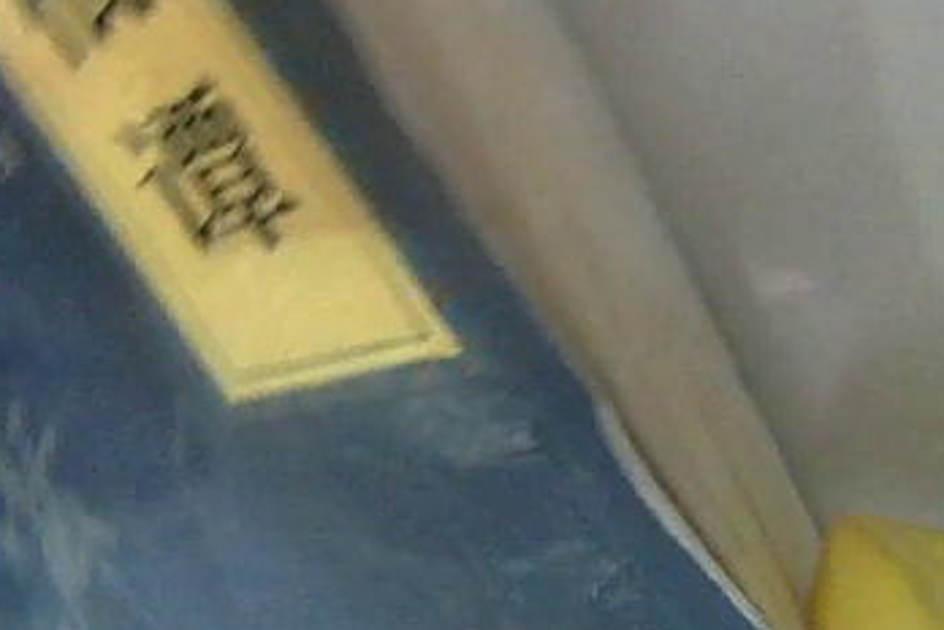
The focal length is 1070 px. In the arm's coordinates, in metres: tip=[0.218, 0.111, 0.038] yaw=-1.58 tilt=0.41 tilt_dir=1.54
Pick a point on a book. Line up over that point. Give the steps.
Book: at (326, 460)
Spot straight below the gripper: (420, 469)
Error right in the picture ≈ -0.011 m
Error up in the picture ≈ -0.003 m
Picture right, in the arm's axes = (cos(yaw), sin(yaw)) = (cos(-1.58), sin(-1.58)) = (-0.009, -1.000)
Picture up, in the arm's axes = (-sin(yaw), cos(yaw)) = (1.000, -0.009)
Move = error right · picture right + error up · picture up = -0.011 · (-0.009, -1.000) + (-0.003) · (1.000, -0.009) = (-0.003, 0.011) m
Goal = tip + move = (0.218, 0.111) + (-0.003, 0.011) = (0.215, 0.122) m
Distance to move = √((-0.003)² + 0.011²) = 0.011 m
Lined up before the move (within 0.02 m)? 0.011 < 0.02, so yes
